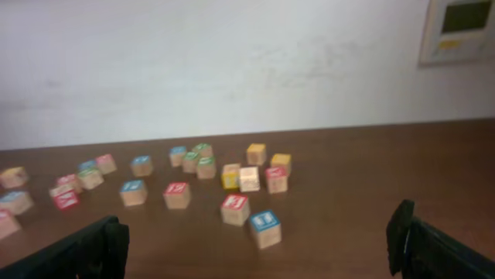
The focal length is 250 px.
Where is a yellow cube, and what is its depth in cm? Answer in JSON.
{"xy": [281, 160], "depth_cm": 45.1}
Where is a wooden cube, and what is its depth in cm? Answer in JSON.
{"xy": [234, 209], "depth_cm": 34.8}
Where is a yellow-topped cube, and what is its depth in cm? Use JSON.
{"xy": [257, 150], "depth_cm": 49.5}
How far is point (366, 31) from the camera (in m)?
0.520
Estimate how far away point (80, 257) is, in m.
0.070
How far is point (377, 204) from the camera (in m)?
0.369
